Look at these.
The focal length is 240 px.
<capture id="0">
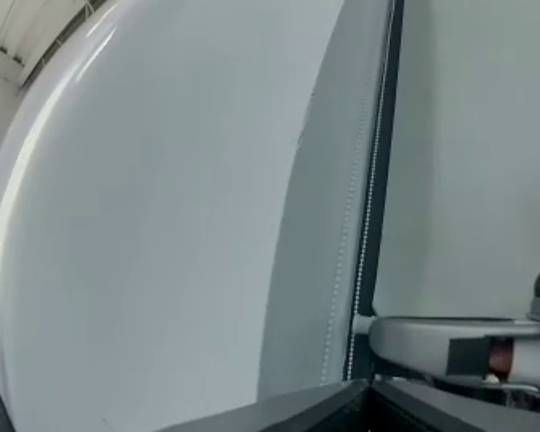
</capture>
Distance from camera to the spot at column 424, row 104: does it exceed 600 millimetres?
no

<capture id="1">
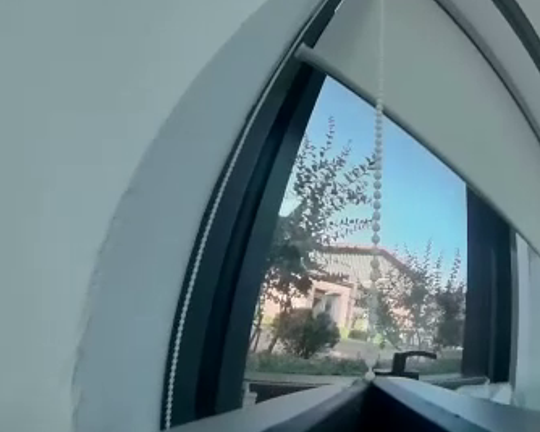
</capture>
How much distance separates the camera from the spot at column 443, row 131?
422 millimetres

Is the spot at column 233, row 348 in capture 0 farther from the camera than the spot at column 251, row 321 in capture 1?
no

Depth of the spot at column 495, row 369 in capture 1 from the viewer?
376 millimetres

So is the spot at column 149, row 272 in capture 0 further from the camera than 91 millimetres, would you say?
yes

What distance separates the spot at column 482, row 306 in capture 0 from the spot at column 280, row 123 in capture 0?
277 millimetres

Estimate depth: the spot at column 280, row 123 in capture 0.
142 millimetres

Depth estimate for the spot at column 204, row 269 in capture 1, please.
261 millimetres

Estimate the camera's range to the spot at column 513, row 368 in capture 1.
344 millimetres

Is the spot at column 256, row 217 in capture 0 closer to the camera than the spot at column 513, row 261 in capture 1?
yes

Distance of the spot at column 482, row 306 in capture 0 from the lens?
189 millimetres

